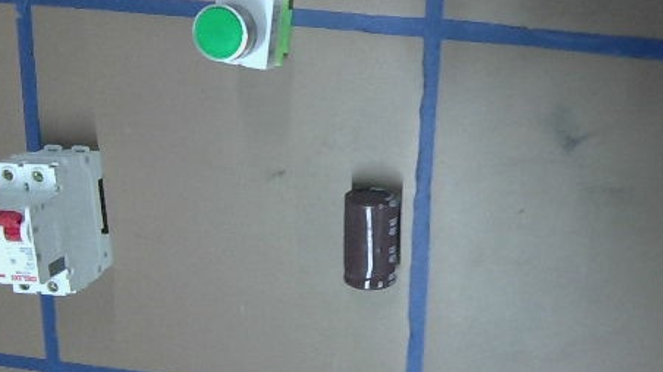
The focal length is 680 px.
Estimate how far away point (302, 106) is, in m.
0.385
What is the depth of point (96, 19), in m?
0.387
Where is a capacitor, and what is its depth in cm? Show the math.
Location: (373, 208)
Edges: (371, 188), (371, 289)
Apparent size = 289 − 188 = 101 px
Actual size ≈ 5.6 cm
Distance from the camera = focal length × actual size / apparent size = 680 × 5.6 / 101 = 37.7 cm
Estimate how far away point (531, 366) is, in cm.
40.7
